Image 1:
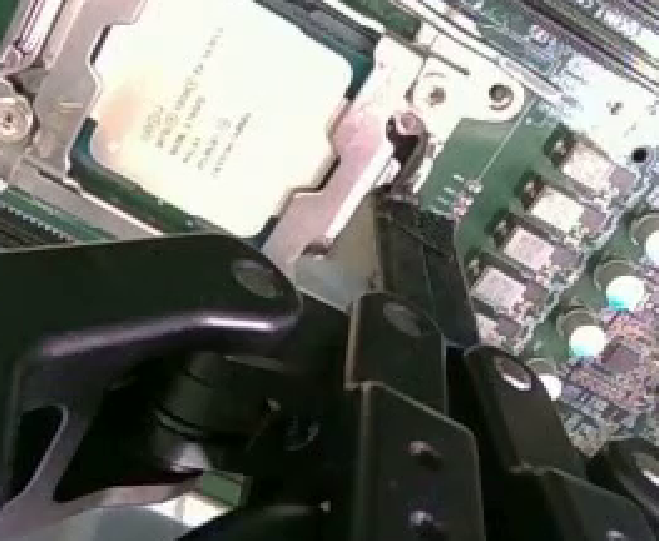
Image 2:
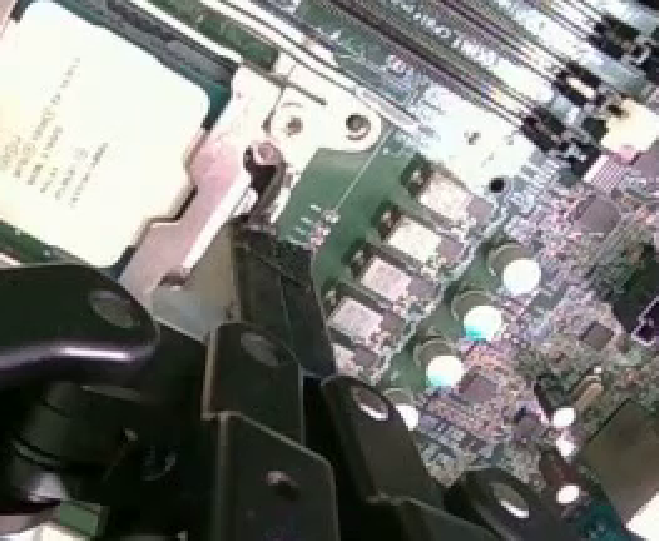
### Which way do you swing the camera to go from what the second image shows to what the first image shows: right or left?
left

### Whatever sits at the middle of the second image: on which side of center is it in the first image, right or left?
right

